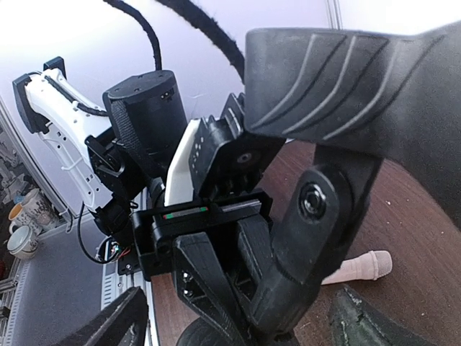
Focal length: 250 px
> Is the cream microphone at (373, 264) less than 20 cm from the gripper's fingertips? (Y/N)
N.
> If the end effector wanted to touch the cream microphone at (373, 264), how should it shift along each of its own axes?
Right: 21.6 cm, then down: 17.5 cm, then forward: 17.3 cm.
